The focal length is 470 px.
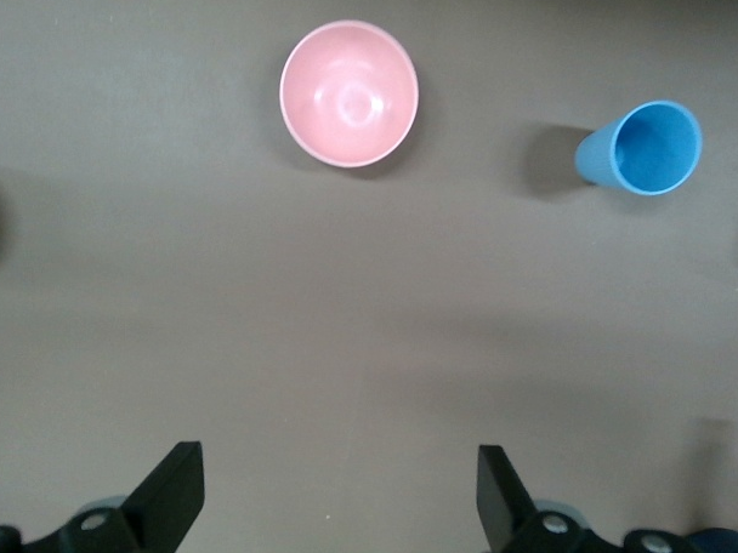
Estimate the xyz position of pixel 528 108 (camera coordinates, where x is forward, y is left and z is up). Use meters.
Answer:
(0.518, -0.176, 0.186)

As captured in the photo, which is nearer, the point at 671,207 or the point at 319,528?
the point at 671,207

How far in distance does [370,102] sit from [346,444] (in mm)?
405

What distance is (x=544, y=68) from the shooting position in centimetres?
51.1

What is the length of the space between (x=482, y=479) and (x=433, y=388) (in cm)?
44.0

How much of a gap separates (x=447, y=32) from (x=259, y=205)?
278 mm

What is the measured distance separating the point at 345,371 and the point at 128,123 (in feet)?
1.222

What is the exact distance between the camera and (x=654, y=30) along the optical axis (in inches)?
19.85

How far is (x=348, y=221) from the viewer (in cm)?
53.8

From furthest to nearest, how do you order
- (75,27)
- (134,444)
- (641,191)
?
1. (134,444)
2. (75,27)
3. (641,191)

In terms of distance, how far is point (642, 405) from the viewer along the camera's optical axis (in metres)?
0.574

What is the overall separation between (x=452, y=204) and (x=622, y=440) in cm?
37.1

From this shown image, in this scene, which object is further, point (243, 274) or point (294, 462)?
point (294, 462)

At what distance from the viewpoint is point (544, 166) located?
528mm

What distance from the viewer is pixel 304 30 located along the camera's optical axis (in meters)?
0.504

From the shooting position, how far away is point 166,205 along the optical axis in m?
0.534

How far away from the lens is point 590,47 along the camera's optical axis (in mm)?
507

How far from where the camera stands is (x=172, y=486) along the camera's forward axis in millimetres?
128

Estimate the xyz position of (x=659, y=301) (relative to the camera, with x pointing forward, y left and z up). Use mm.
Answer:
(553, -348, -30)

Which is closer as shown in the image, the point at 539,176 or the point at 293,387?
the point at 539,176

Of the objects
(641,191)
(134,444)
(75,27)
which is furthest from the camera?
(134,444)

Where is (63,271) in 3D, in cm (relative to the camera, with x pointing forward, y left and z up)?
(54.6, 35.4, 0.6)

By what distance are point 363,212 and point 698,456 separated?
52.7 cm
